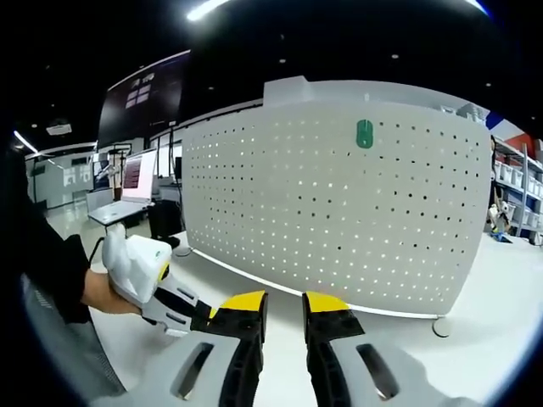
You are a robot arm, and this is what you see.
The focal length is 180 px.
Operator: As seen in the photo, which lies farther from the camera: the spot at (x=249, y=319) or the green hook mount @ (x=364, y=133)? Return JSON.
Robot: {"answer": "green hook mount @ (x=364, y=133)"}
Operator: Compare the spot at (x=321, y=93) with the spot at (x=340, y=284): which one is closer to the camera? Return JSON.
Robot: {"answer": "spot at (x=340, y=284)"}
Operator: what's the real distance the spot at (x=321, y=93) to the spot at (x=340, y=284)
I need it in metres. Return JSON.
Robot: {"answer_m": 2.940}
Operator: Which one is less deep in the scene, the spot at (x=398, y=113) or the spot at (x=209, y=261)? Return JSON.
Robot: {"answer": "spot at (x=398, y=113)"}
Operator: Quick one: the spot at (x=131, y=209) or the spot at (x=385, y=91), which is farther out from the camera? Return JSON.
Robot: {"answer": "spot at (x=385, y=91)"}
Operator: how far is the green hook mount @ (x=364, y=133) from the spot at (x=131, y=209) in real life
I need it in metres. Return JSON.
Robot: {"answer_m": 0.812}
